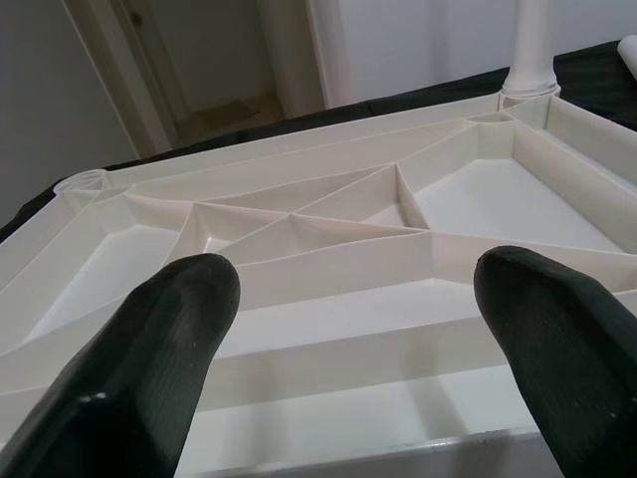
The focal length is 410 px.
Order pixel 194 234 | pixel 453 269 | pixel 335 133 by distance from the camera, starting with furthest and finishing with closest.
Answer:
1. pixel 335 133
2. pixel 194 234
3. pixel 453 269

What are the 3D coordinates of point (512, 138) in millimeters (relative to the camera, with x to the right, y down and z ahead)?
(157, -82, 336)

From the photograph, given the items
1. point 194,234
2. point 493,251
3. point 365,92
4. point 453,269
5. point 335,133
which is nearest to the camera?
point 493,251

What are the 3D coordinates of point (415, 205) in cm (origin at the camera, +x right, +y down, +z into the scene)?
(6.1, -2.1, 26.7)

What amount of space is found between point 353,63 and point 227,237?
41.3 centimetres

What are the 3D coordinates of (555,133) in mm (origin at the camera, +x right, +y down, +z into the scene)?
(196, -87, 341)

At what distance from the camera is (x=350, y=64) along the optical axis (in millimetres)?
599

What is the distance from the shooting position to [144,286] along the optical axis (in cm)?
7.7

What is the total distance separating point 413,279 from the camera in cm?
22.6

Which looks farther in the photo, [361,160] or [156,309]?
[361,160]

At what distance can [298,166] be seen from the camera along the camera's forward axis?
0.35 meters

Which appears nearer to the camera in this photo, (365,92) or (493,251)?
(493,251)

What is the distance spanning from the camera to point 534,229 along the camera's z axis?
0.25 m

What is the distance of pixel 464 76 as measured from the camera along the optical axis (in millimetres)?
617

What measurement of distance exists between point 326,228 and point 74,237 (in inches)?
8.97

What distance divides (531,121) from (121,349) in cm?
38.3

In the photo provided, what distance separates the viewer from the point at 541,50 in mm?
355

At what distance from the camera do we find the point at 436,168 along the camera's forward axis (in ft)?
1.05

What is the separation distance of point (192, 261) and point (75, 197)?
35.8cm

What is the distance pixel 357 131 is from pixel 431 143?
2.75 inches

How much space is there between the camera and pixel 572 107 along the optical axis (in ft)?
1.09

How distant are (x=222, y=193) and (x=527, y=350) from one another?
31.2cm
